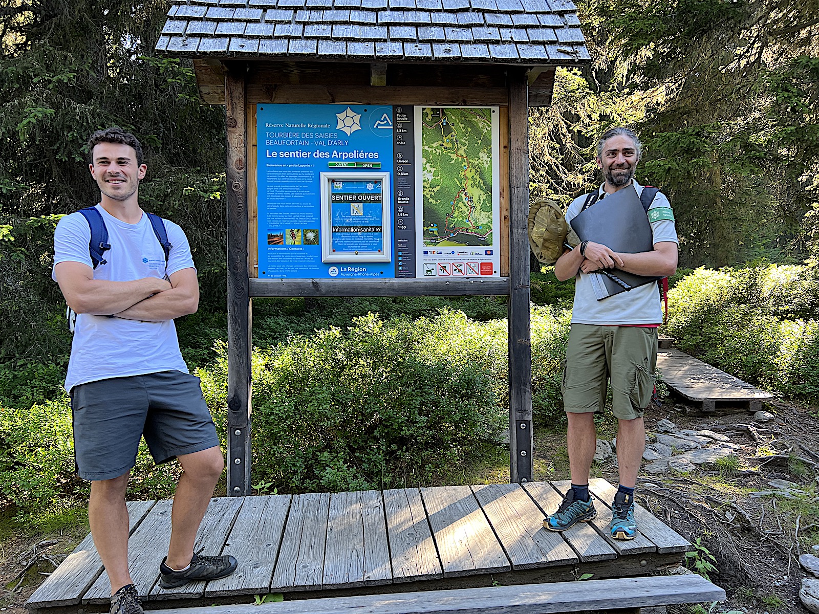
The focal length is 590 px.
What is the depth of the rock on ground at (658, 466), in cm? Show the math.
Endpoints: (644, 468), (668, 467)
Real size ≈ 22.8 cm
Size in the image = sqrt((668 - 644)^2 + (468 - 467)^2) = 24 px
Distance = focal length * real size / size in the image = 590 * 22.8 / 24 = 560.5 cm
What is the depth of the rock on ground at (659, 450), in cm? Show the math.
Endpoints: (646, 444), (672, 453)
Real size ≈ 27.0 cm
Size in the image = sqrt((672 - 646)^2 + (453 - 444)^2) = 28 px
Distance = focal length * real size / size in the image = 590 * 27.0 / 28 = 568.9 cm
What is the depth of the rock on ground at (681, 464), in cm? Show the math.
Endpoints: (668, 463), (695, 466)
Real size ≈ 25.4 cm
Size in the image = sqrt((695 - 668)^2 + (466 - 463)^2) = 27 px
Distance = focal length * real size / size in the image = 590 * 25.4 / 27 = 555.0 cm
